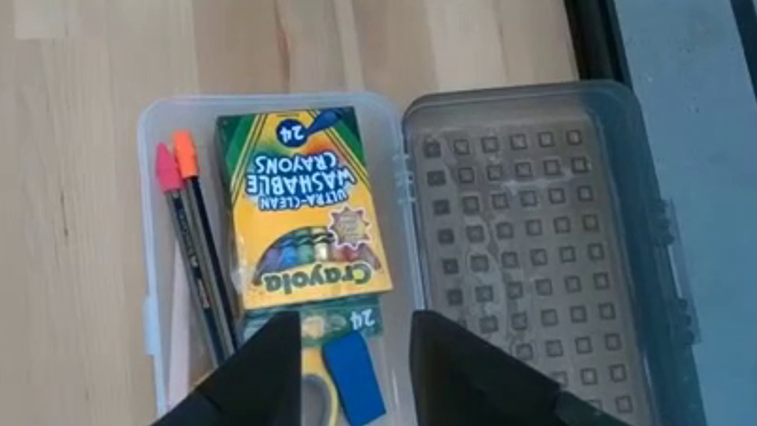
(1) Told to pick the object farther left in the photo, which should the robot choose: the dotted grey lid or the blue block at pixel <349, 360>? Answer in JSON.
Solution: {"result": "the blue block"}
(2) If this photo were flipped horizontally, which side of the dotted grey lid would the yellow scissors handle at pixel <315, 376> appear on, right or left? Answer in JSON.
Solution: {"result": "right"}
